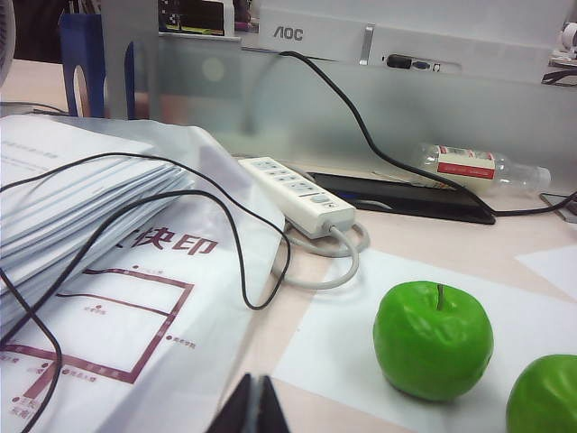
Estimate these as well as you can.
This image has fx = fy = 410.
The camera's distance to the point at (333, 119) comes out to 0.650 metres.
The photo places the point at (50, 98) at a depth of 0.852 metres.
In the real scene, the point at (515, 369) and the point at (333, 119) are separated by 0.441 metres, point to point.
Measured from the camera, the point at (38, 381) is 0.240 metres away.
The camera sees the point at (515, 369) at a depth of 0.324 metres.
The point at (470, 263) is at a depth of 0.458 metres.
The photo places the point at (398, 106) at a depth of 0.633 metres.
Taking depth into account, the point at (38, 381) and the point at (398, 106) are 0.566 metres apart.
